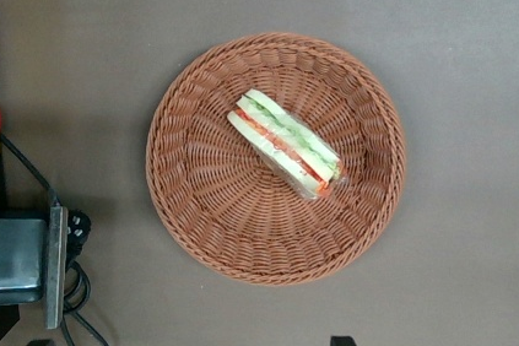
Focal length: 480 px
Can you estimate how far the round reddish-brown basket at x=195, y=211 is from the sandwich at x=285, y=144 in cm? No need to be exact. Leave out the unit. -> 16
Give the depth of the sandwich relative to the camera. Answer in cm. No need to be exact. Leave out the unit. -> 49
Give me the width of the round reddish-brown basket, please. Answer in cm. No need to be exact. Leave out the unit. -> 29
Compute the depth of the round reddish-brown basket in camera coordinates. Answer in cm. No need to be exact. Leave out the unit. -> 58
